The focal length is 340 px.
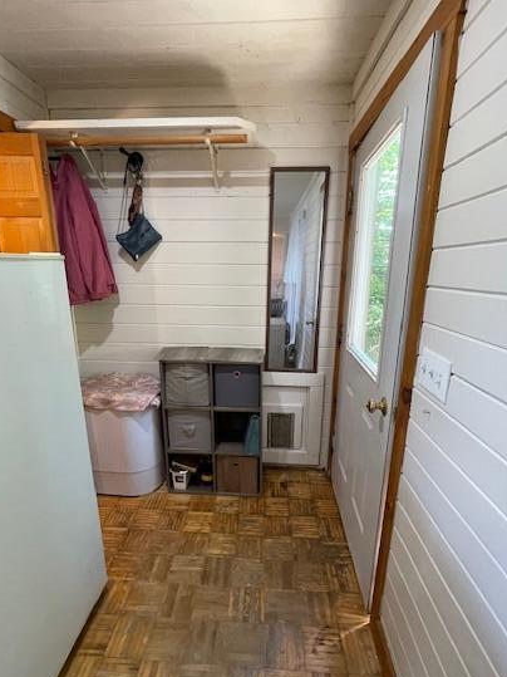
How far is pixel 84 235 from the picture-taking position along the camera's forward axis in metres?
2.06

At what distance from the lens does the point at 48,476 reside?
1.12 m

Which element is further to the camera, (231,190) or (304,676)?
(231,190)

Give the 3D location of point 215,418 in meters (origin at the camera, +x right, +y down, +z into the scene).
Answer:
(-0.25, 0.54, 2.25)

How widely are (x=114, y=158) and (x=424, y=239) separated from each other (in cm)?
192

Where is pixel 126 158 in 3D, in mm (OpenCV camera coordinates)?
(-782, -1092, 2141)

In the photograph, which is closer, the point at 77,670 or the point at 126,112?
the point at 77,670

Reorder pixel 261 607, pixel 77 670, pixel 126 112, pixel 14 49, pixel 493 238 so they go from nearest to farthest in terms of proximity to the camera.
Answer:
1. pixel 493 238
2. pixel 77 670
3. pixel 261 607
4. pixel 14 49
5. pixel 126 112

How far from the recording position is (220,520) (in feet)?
6.55

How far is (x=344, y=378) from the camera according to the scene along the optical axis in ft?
6.62

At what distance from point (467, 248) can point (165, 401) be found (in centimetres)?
177

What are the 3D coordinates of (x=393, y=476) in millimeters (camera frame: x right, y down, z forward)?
(496, 493, 1209)

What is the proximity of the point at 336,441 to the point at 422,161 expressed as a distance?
165cm

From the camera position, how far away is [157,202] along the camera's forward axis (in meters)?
2.18

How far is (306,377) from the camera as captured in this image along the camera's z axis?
92.1 inches

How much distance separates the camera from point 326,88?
202 centimetres

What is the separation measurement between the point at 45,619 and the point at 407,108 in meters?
2.07

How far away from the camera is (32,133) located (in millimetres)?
1796

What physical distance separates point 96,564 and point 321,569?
1.05 metres

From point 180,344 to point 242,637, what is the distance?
5.27 feet

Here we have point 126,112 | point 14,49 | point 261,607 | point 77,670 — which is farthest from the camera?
point 126,112

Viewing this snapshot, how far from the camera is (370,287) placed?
1.74 meters

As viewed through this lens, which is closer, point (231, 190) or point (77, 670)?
point (77, 670)
